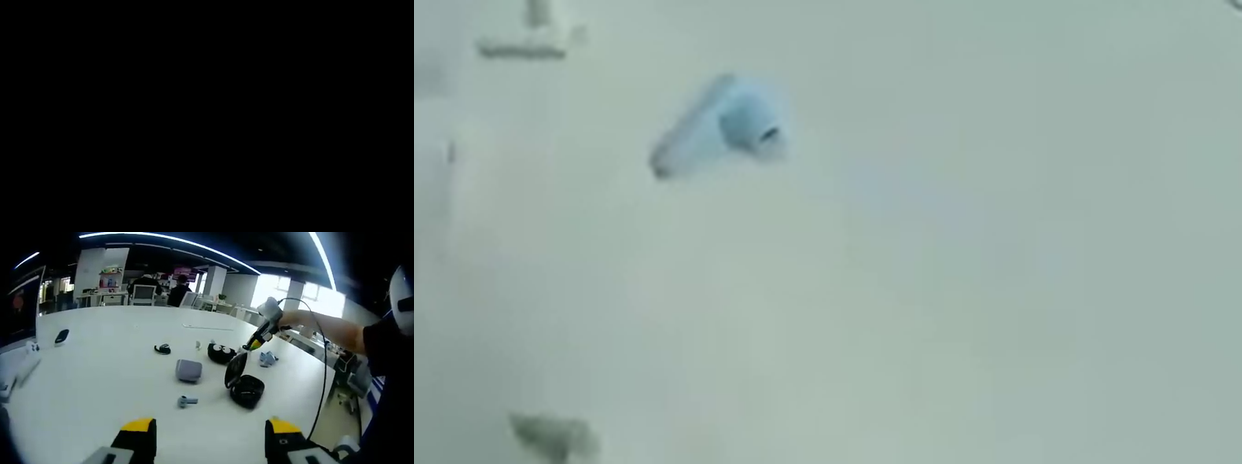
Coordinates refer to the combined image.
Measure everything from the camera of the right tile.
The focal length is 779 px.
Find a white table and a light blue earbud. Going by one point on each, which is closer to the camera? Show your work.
White table: pixel (1199, 369), depth ≈ 16.1 cm
Light blue earbud: pixel (713, 126), depth ≈ 18.4 cm
Compare the depths: 16.1 < 18.4
Closer: white table
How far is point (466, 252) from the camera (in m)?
0.169
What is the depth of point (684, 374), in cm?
15.6
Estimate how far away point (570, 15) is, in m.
0.212
